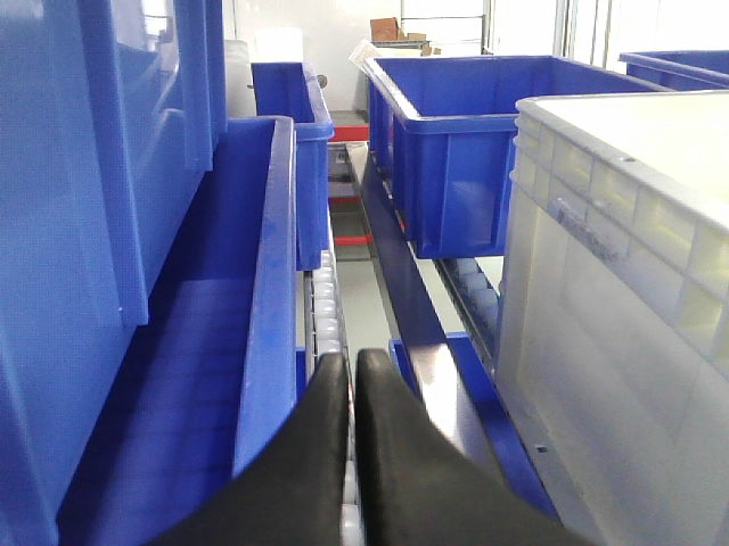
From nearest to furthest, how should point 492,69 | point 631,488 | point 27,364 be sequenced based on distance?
point 27,364 → point 631,488 → point 492,69

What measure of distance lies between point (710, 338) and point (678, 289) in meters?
0.022

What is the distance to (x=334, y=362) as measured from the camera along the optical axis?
110mm

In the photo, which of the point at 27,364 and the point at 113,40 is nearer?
the point at 27,364

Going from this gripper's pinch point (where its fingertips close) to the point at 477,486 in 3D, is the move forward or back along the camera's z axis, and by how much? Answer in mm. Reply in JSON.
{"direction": "back", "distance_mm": 49}

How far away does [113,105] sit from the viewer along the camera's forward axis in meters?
0.214

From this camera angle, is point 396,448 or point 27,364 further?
point 27,364

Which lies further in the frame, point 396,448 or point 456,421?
point 456,421

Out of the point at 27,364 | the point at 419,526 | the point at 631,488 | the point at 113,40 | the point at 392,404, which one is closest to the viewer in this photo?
the point at 419,526

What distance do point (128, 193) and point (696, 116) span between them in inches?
14.52

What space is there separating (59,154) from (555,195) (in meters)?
0.248

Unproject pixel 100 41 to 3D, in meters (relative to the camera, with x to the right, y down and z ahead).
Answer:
(-0.092, -0.077, 0.206)

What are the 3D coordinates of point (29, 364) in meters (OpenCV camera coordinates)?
(-0.096, 0.034, 0.168)

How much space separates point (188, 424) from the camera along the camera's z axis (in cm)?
39.6

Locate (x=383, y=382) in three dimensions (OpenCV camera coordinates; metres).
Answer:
(0.006, 0.024, 0.102)

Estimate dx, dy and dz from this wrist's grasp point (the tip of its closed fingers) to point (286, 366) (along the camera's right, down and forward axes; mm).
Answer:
(-25, 14, 94)

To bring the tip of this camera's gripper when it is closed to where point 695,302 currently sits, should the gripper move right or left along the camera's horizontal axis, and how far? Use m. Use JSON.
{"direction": "right", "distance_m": 0.124}

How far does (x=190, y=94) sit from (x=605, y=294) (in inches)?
11.92

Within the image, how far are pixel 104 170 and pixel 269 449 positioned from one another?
0.175 m

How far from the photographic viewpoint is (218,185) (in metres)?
0.564

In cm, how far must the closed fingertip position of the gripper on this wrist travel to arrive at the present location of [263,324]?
11.2

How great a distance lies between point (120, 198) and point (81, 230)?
2.7cm

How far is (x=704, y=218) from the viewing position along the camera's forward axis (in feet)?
0.647

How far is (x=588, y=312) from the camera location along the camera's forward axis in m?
0.293

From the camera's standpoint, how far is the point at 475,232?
2.032ft

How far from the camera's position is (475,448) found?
345mm

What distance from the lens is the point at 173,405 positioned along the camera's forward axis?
1.357 feet
